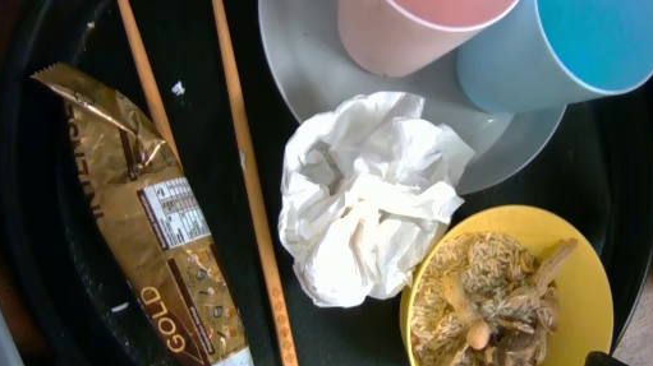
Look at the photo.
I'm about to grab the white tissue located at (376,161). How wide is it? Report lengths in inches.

3.6

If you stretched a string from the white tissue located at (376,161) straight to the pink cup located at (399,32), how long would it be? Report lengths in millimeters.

53

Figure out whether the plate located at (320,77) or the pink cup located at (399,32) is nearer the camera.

pink cup

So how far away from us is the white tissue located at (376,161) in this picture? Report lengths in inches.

7.2

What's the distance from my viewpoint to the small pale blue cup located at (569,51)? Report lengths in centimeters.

20.4

